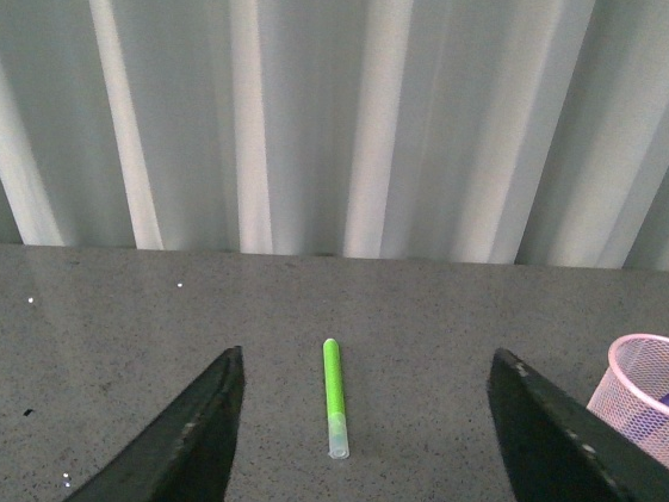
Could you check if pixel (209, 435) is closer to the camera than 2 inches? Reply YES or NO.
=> NO
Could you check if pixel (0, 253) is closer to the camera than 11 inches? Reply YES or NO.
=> NO
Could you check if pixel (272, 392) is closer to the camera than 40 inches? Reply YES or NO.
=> YES
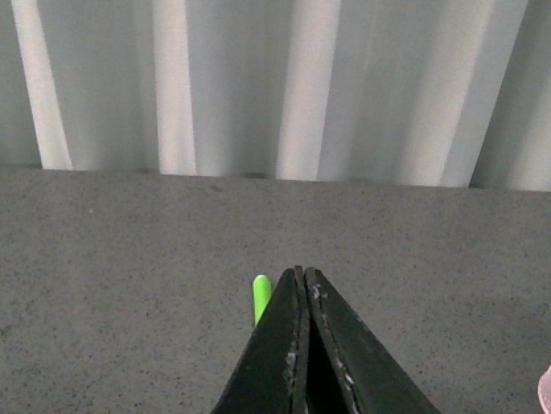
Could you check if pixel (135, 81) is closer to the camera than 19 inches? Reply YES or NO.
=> NO
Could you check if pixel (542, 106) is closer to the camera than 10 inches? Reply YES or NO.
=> NO
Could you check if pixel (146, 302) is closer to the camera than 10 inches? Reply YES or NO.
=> NO
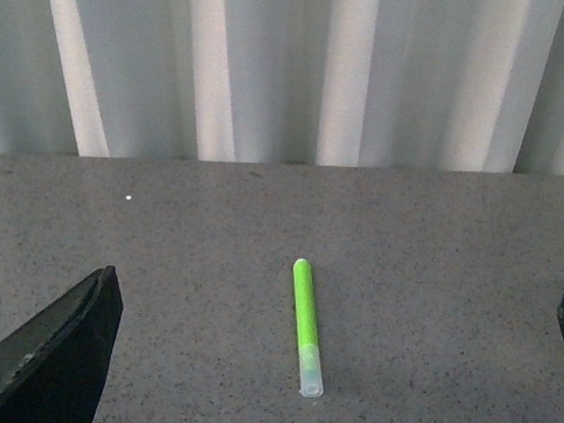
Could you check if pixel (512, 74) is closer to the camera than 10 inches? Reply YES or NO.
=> NO
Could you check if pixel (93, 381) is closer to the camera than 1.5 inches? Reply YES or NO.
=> NO
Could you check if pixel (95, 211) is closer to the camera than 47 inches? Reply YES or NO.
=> YES
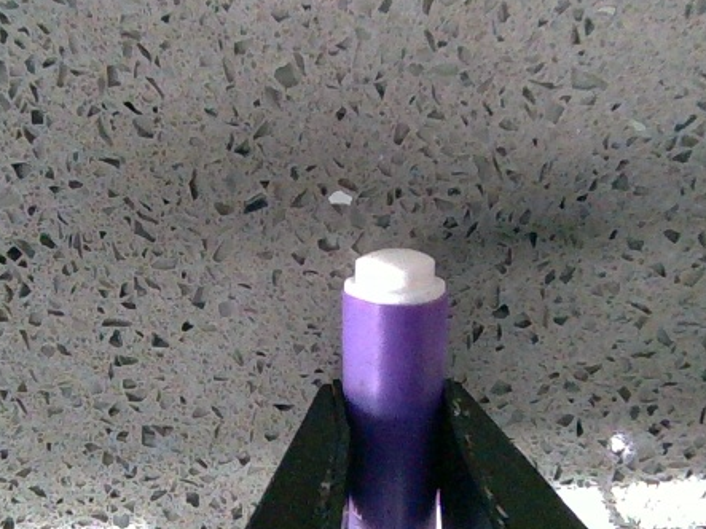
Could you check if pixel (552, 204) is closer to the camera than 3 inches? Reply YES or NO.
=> NO
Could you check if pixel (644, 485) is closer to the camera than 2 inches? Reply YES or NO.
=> NO
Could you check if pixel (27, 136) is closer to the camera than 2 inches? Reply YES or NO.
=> NO
